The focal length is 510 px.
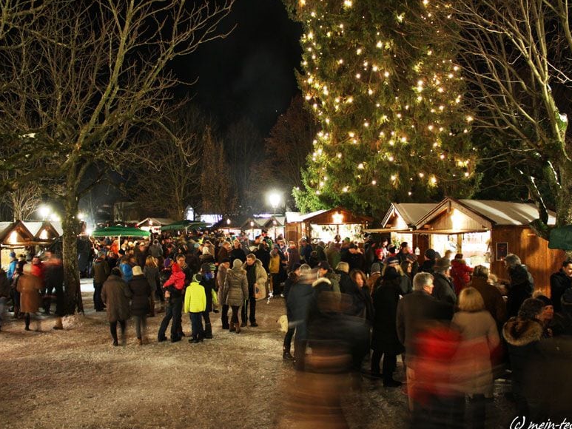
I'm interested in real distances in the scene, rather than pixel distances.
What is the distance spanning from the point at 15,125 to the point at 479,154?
19.6 m

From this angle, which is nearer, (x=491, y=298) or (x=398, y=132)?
(x=491, y=298)

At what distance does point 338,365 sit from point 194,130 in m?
42.9

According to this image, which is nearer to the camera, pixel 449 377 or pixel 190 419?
pixel 449 377

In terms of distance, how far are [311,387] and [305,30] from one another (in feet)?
86.4

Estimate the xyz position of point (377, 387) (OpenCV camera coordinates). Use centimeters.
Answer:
(133, 251, 744)

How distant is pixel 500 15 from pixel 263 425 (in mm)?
11545

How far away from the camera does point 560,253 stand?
14.4m

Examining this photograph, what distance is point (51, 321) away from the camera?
13.7 m

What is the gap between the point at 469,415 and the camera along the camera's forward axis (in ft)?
19.7

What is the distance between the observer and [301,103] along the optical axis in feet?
155

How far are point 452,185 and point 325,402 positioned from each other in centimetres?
2186

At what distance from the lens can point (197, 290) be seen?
33.6 feet

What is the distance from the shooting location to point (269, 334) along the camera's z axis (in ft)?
36.2

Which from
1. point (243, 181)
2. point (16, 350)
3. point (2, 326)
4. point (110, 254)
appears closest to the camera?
point (16, 350)

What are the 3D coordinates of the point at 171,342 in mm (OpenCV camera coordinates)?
(-2336, 2601, 10521)

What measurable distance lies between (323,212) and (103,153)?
13.2 meters

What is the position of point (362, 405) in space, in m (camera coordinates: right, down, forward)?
(1.00, 2.48, 6.65)

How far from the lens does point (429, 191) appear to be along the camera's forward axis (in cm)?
2470

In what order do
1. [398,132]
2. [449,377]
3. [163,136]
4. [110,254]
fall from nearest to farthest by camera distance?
[449,377] < [110,254] < [398,132] < [163,136]

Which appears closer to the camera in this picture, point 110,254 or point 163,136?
point 110,254

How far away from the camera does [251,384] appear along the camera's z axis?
299 inches

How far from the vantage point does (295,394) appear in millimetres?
4202
